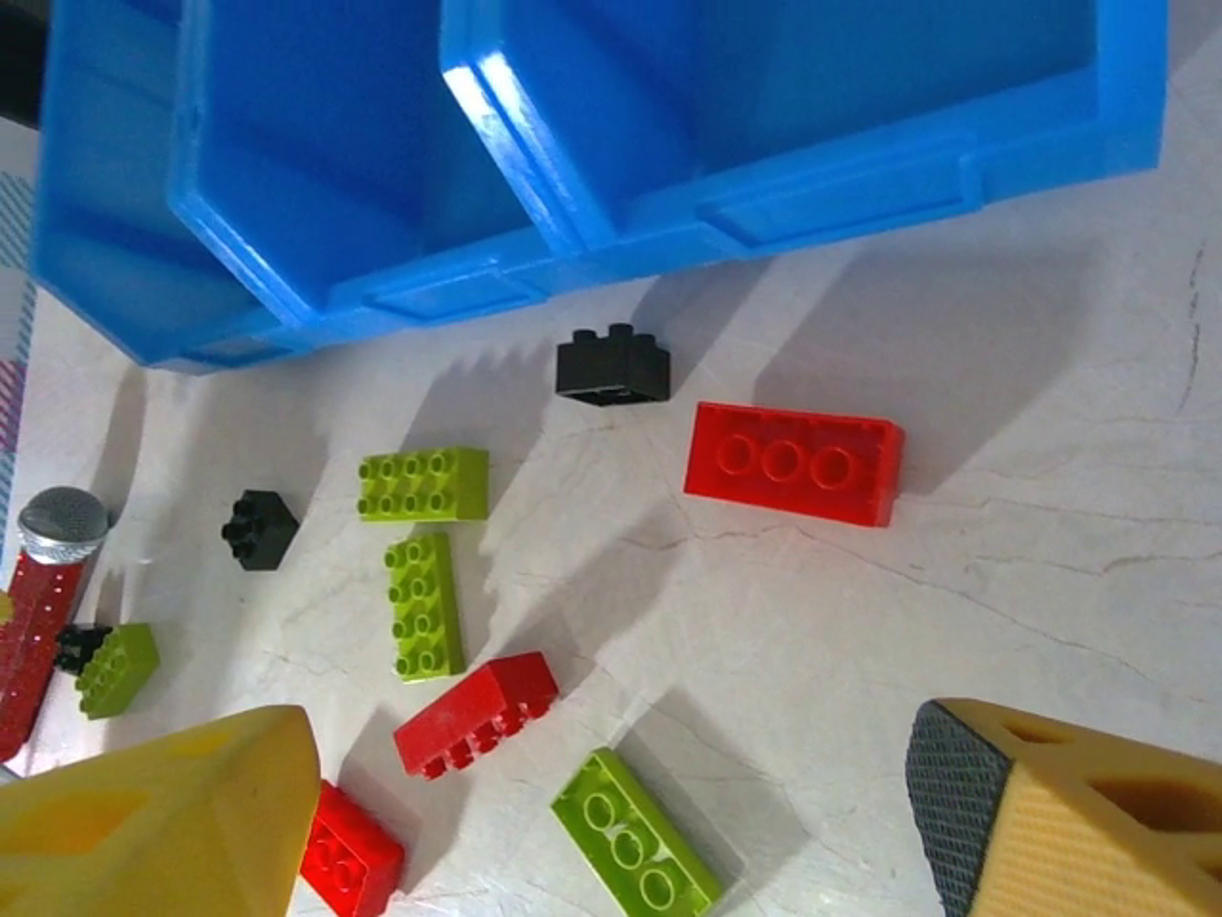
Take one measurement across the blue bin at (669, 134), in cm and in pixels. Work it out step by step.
Actual size ≈ 17.2 cm
Opposite edges: (482, 137), (1159, 137)
Size in pixels = 1159 − 482 = 677 px
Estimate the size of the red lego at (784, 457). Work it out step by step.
Actual size ≈ 6.6 cm
Opposite edges: (691, 442), (898, 477)
Size in pixels = √((898 − 691)² + (477 − 442)²) = 210 px
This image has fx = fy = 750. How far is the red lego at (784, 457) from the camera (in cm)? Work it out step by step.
Depth = focal length × actual size ÷ size in pixels = 750 × 6.6 ÷ 210 = 23.6 cm
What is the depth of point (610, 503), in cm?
29.6
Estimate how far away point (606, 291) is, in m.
0.308
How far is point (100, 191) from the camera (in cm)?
39.0
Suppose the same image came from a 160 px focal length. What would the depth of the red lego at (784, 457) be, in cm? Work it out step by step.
Depth = focal length × actual size ÷ size in pixels = 160 × 6.6 ÷ 210 = 5.0 cm
